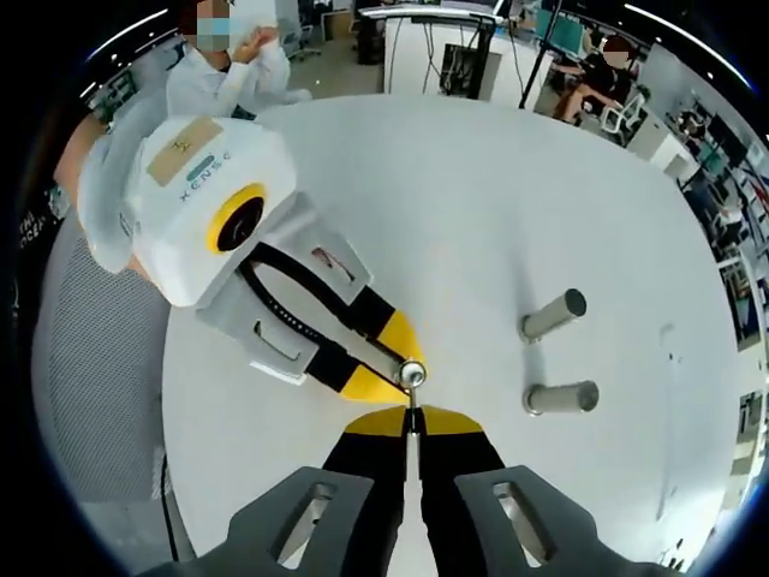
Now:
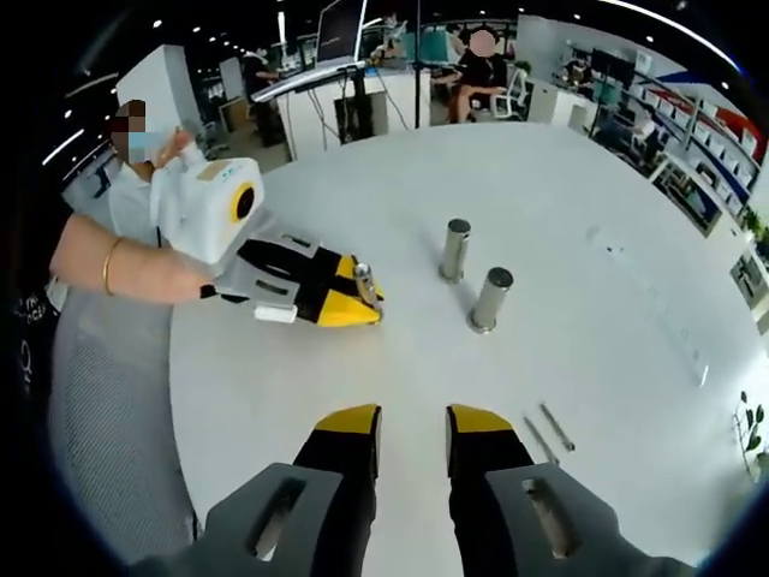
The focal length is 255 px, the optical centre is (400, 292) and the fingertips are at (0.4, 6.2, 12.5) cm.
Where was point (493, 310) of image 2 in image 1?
[558, 407]
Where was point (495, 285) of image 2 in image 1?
[579, 405]
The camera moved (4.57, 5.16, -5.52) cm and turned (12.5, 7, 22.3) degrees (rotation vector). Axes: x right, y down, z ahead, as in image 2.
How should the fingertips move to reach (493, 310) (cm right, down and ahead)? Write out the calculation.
In image 1: (558, 407)
Lens distortion: too large to triangulate
Depth by eye ≈ 18.8 cm
Right of the camera ≈ 7.2 cm
Down from the camera ≈ 1.4 cm
From the fingertips = (right, down, depth) - fingertips = (7.2, 1.4, 18.8) - (0.4, 6.2, 12.5) = (6.8, -4.8, 6.3) cm
Between the fingers? no
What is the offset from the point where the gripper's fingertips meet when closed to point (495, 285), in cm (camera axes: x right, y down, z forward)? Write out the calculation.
In image 1: (579, 405)
Lens distortion: too large to triangulate
Depth by eye ≈ 16.6 cm
Right of the camera ≈ 6.5 cm
Down from the camera ≈ -0.5 cm
From the fingertips = (right, down, depth) - fingertips = (6.5, -0.5, 16.6) - (0.4, 6.2, 12.5) = (6.1, -6.7, 4.1) cm
Between the fingers? no
